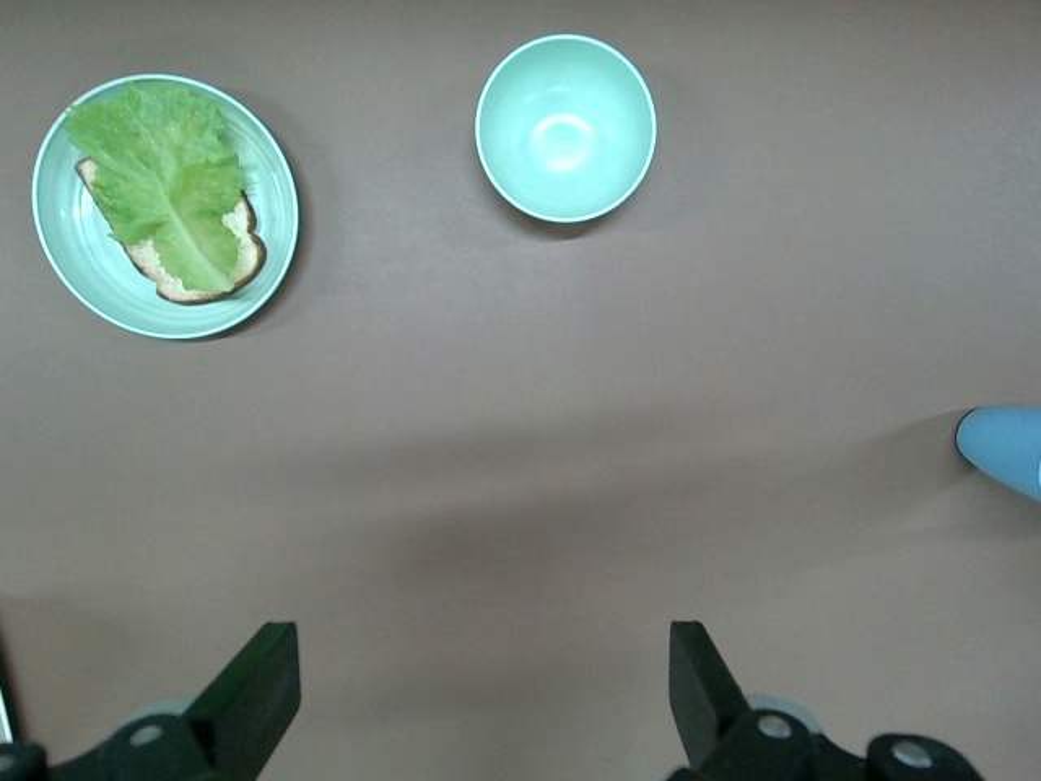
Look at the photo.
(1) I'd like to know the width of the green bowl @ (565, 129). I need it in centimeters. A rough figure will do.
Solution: 14
